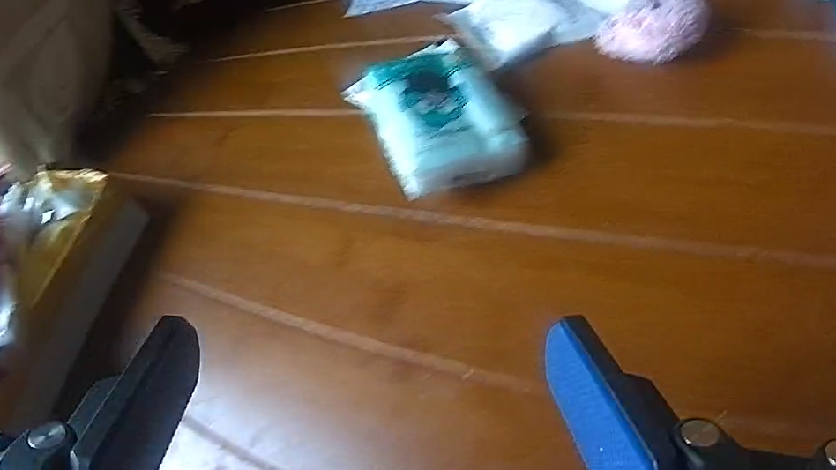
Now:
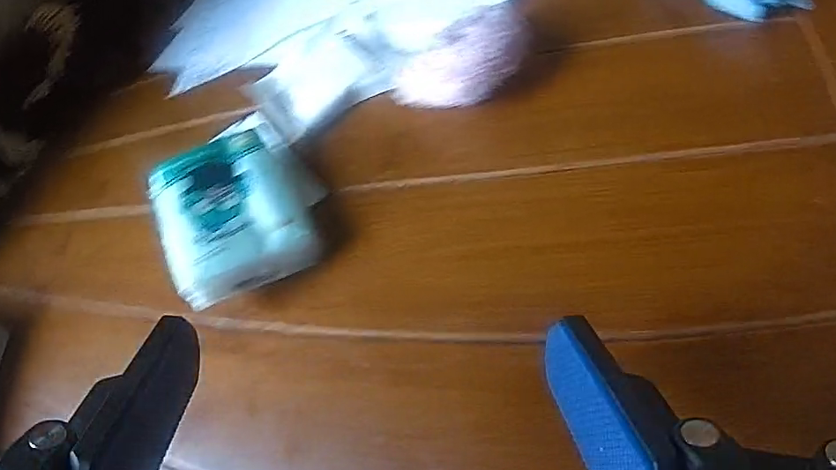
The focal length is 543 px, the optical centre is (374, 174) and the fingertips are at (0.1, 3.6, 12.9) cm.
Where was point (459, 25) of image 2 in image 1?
out of view
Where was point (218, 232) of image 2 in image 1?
[439, 130]
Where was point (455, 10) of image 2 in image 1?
out of view
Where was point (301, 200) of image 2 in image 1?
[513, 114]
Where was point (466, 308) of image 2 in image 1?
[655, 220]
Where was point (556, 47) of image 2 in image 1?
[728, 28]
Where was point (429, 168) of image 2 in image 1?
[624, 107]
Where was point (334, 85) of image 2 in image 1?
[534, 26]
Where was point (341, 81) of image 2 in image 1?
[541, 24]
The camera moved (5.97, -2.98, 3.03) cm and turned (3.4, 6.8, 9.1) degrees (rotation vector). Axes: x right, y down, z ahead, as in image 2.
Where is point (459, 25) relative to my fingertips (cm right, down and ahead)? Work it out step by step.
In image 1: out of view, so can't triangulate
Depth ≈ 21.3 cm
Right of the camera ≈ 3.5 cm
Down from the camera ≈ -6.1 cm
From the fingertips = (right, down, depth) − fingertips = (3.5, -6.1, 21.3) − (0.1, 3.6, 12.9) = (3.4, -9.7, 8.4) cm
Would closing now pinch that exact spot? no
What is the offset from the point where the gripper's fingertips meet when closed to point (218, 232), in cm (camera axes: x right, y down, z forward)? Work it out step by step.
In image 1: (439, 130)
Lens distortion: small
With the camera's turn undone = (439, 130) rotated by (-3.4, -6.8, -9.1) degrees = (369, 158)
Disparity in x = 369 − 218 = 151 px
Pixels from centre = 369 − 374 = -5 px
Depth = (focal length × move right − pixels from centre × move ahead) ÷ disparity = (543 × 5.97 − (-5) × 3.03) ÷ 151 = (3241.71 − (-15.15)) ÷ 151 = 3256.86 ÷ 151 = 21.6 cm
Right of the camera ≈ -6.4 cm
Down from the camera ≈ 2.4 cm
From the fingertips = (right, down, depth) − fingertips = (-6.4, 2.4, 21.6) − (0.1, 3.6, 12.9) = (-6.5, -1.2, 8.7) cm
Would closing now pinch that exact spot? no
